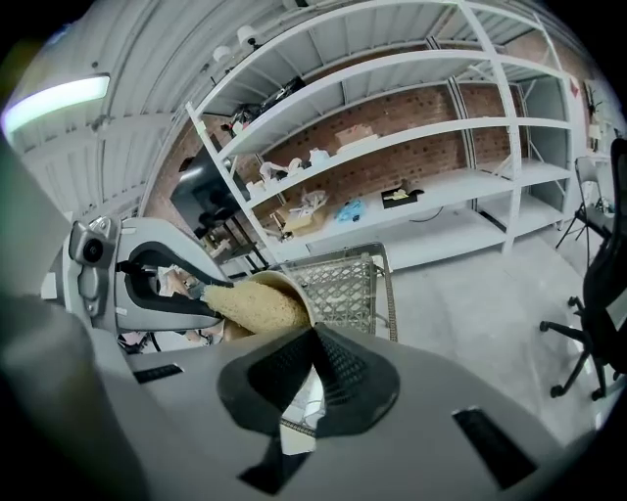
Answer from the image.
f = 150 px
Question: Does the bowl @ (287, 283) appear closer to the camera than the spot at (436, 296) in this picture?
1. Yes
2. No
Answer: 1

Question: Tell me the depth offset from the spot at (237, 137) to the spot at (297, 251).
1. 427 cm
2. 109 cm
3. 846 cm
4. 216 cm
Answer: 2

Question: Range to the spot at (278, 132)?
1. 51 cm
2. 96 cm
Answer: 2

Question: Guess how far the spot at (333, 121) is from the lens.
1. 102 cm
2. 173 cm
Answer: 1

